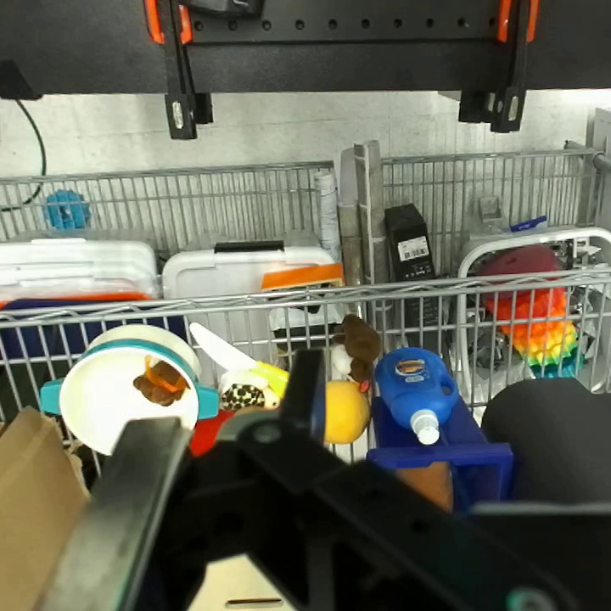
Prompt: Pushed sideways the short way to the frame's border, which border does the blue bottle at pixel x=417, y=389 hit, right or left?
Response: Right

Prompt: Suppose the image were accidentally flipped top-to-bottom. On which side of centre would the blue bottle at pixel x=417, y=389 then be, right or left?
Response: Right

